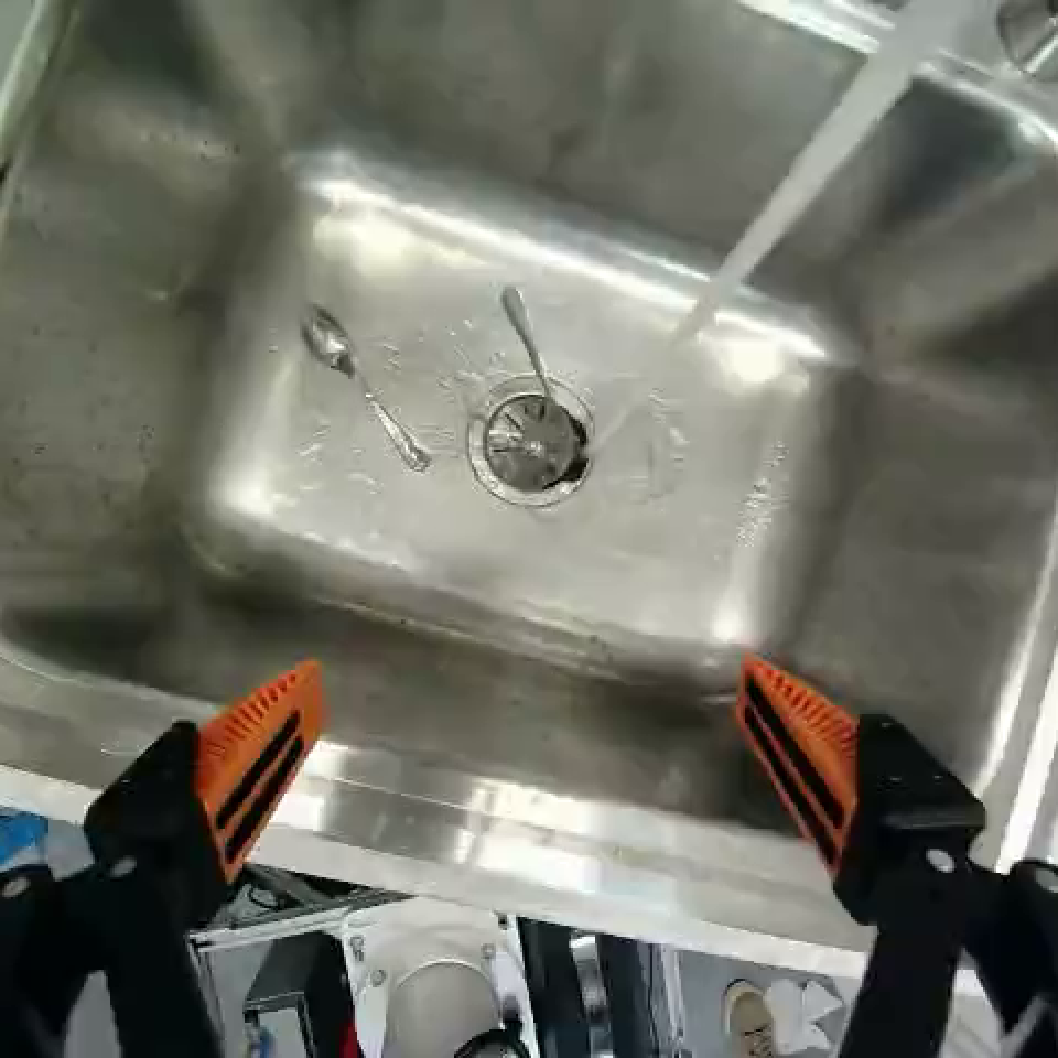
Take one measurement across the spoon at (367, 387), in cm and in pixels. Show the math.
True size: about 14.7 cm
Edges: (306, 316), (430, 461)
Size in the image = sqrt((430 - 306)^2 + (461 - 316)^2) = 191 px
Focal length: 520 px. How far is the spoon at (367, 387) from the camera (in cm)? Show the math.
Depth = focal length * true size / size in the image = 520 * 14.7 / 191 = 40.0 cm
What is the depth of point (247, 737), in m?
0.133
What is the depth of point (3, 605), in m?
0.225
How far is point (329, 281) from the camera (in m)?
0.404
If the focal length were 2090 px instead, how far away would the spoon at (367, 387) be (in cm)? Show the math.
Depth = focal length * true size / size in the image = 2090 * 14.7 / 191 = 160.9 cm
